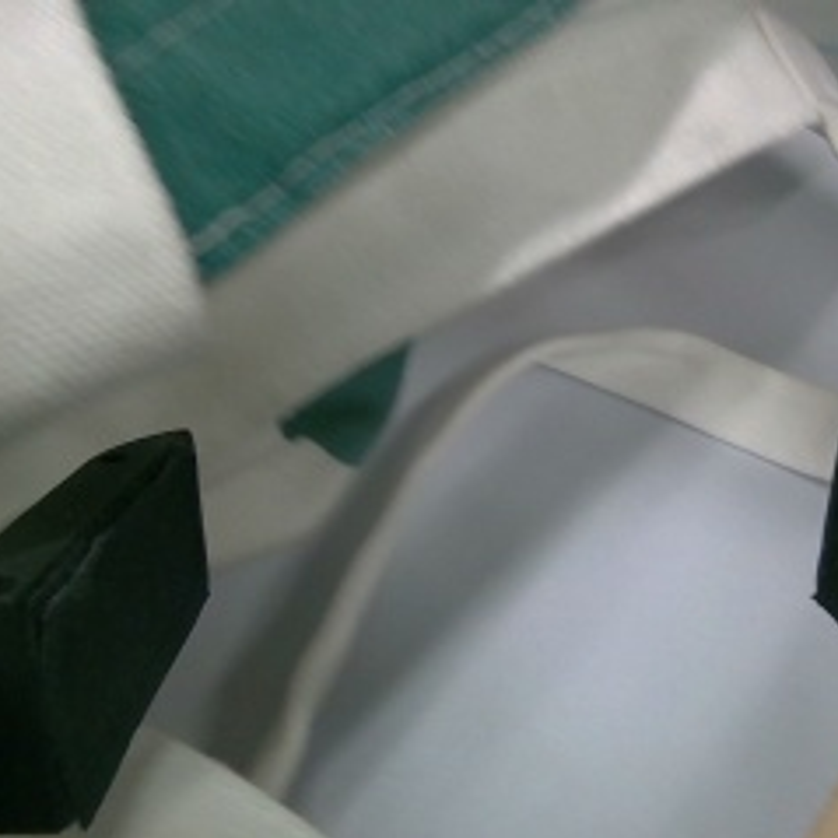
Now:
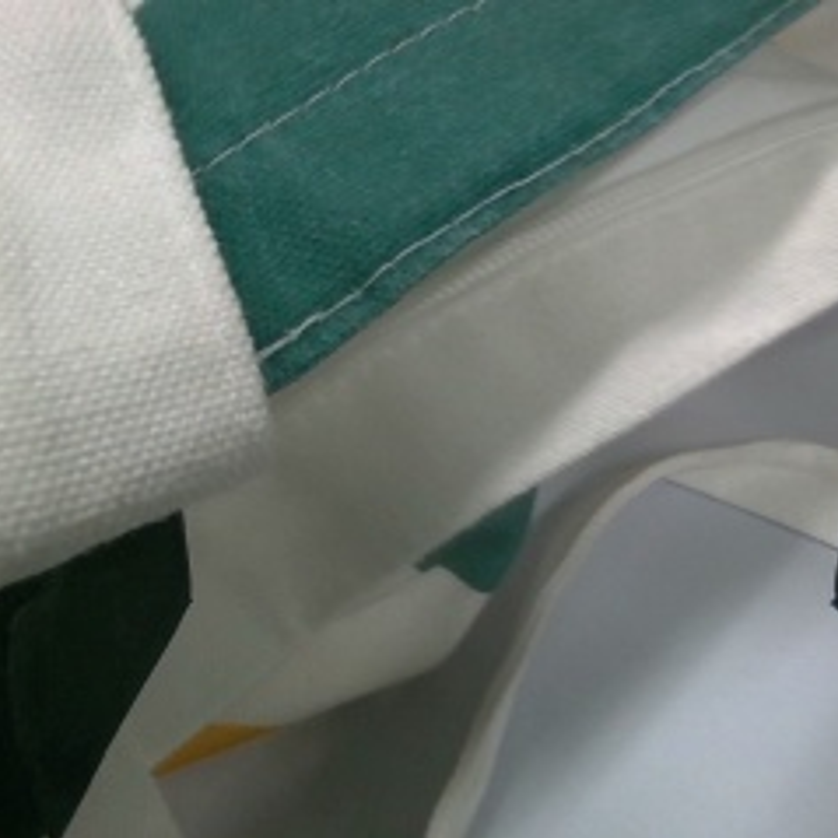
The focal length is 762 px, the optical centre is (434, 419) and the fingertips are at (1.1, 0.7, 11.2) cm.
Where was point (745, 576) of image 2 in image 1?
[613, 456]
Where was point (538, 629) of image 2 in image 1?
[407, 503]
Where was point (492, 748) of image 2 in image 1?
[358, 611]
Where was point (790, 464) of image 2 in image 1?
[660, 351]
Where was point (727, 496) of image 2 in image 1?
[599, 381]
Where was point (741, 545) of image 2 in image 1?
[612, 428]
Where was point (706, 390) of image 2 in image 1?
[572, 266]
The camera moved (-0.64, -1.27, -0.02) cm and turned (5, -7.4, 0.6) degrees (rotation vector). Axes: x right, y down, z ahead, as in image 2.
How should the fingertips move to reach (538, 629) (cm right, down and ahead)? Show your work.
Match in image 1: (407, 503)
Lens distortion: small
Corrected for the turn = (407, 503) rotated by (-5, 7.4, -0.6) degrees = (507, 571)
Shift in y = 571 − 629 = -58 px
Pixels from centre = 571 − 419 = 152 px
Depth = (focal length × move down − pixels from centre × move ahead) / shift = (762 × (-1.27) − 152 × (-0.02)) / (-58) = (-967.74 − (-3.04)) / (-58) = -964.7 / (-58) = 16.6 cm
Right of the camera = (x − centre x) × depth / focal length = (538 − 434) × 16.6 / 762 = 2.3 cm
Down from the camera = (y − centre y) × depth / focal length = (629 − 419) × 16.6 / 762 = 4.6 cm
From the fingertips = (right, down, depth) − fingertips = (2.3, 4.6, 16.6) − (1.1, 0.7, 11.2) = (1.2, 3.9, 5.4) cm
Between the fingers? no
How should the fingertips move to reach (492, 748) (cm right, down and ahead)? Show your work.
Match in image 1: (358, 611)
Lens distortion: small
Corrected for the turn = (358, 611) rotated by (-5, 7.4, -0.6) degrees = (458, 683)
Shift in y = 683 − 748 = -65 px
Pixels from centre = 683 − 419 = 264 px
Depth = (focal length × move down − pixels from centre × move ahead) / shift = (762 × (-1.27) − 264 × (-0.02)) / (-65) = (-967.74 − (-5.28)) / (-65) = -962.46 / (-65) = 14.8 cm
Right of the camera = (x − centre x) × depth / focal length = (492 − 434) × 14.8 / 762 = 1.1 cm
Down from the camera = (y − centre y) × depth / focal length = (748 − 419) × 14.8 / 762 = 6.4 cm
From the fingertips = (right, down, depth) − fingertips = (1.1, 6.4, 14.8) − (1.1, 0.7, 11.2) = (0.0, 5.7, 3.6) cm
Between the fingers? no
